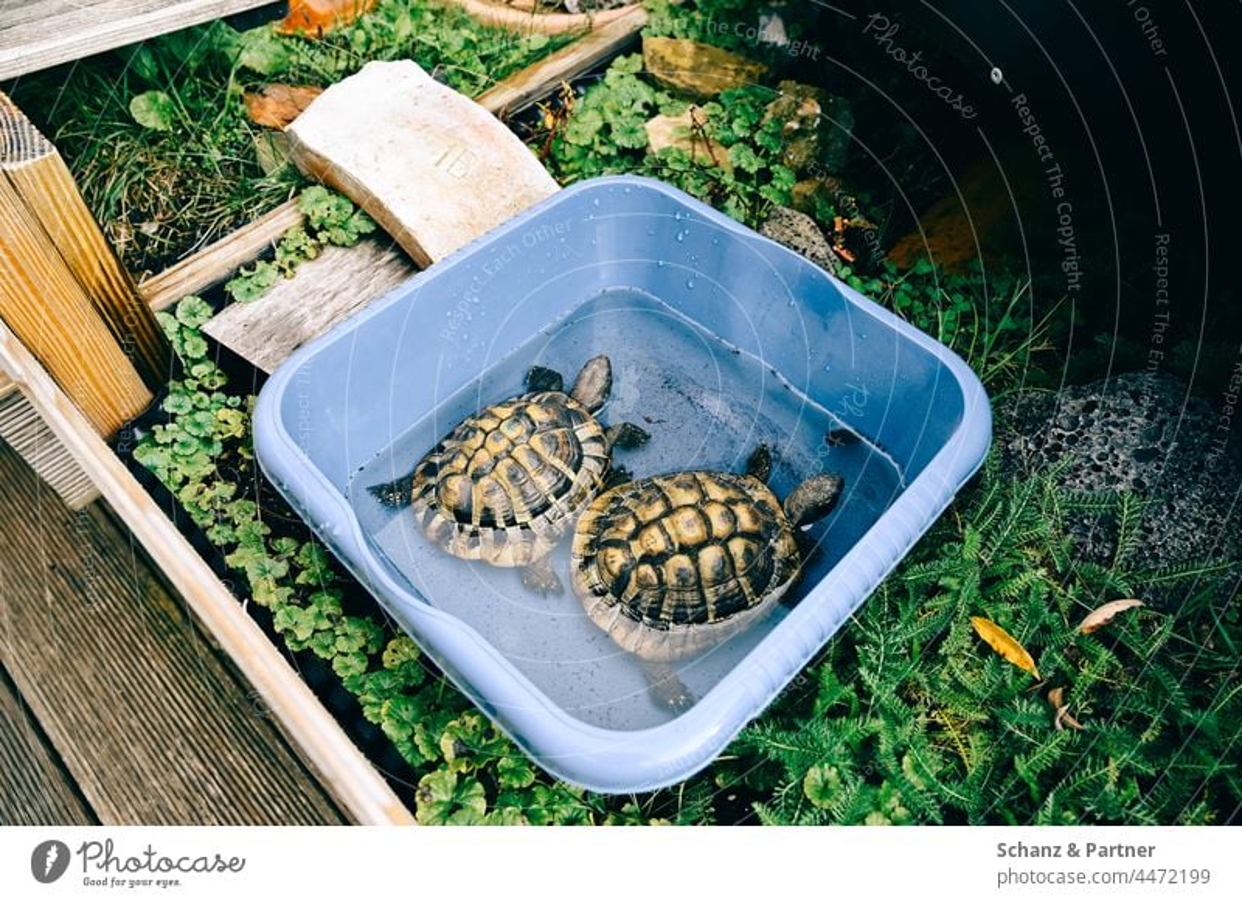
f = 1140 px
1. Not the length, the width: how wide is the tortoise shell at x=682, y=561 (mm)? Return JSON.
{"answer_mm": 132}
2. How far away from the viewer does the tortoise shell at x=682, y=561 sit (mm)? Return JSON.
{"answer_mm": 662}
